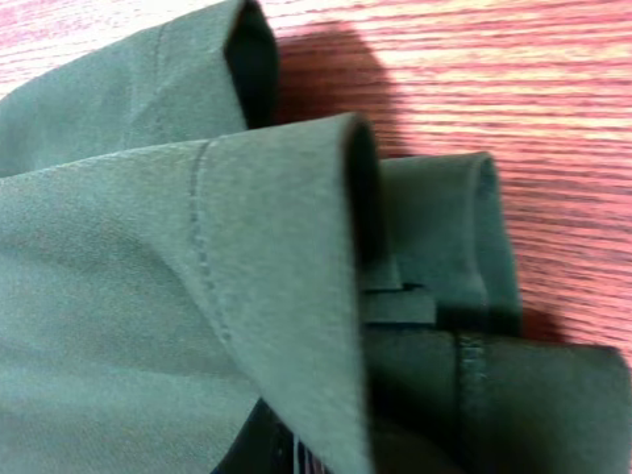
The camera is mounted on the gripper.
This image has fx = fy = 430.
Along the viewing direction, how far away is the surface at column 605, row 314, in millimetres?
78 millimetres
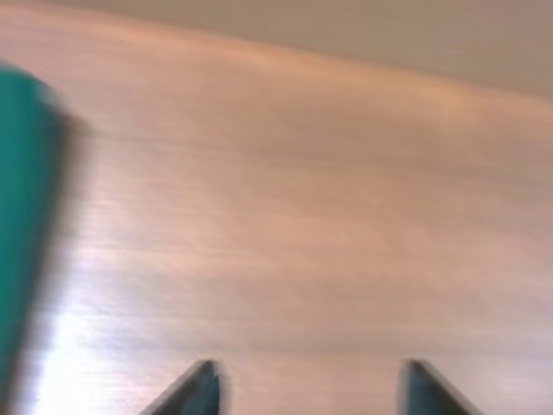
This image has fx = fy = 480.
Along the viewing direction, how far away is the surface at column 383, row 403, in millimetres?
293 millimetres
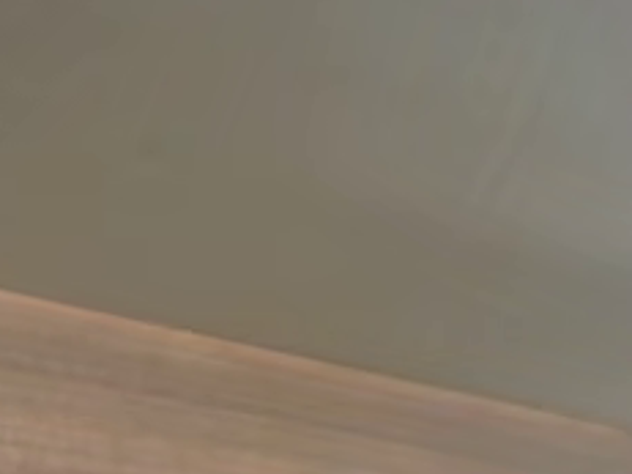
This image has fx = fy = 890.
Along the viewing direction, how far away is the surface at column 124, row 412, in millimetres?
521 millimetres
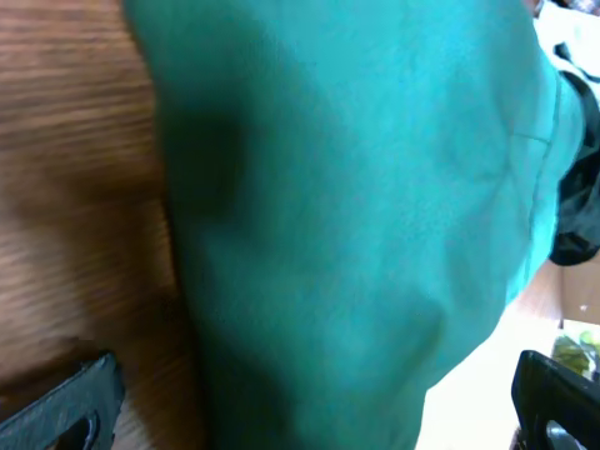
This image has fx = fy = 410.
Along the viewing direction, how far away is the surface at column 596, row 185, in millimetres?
428 millimetres
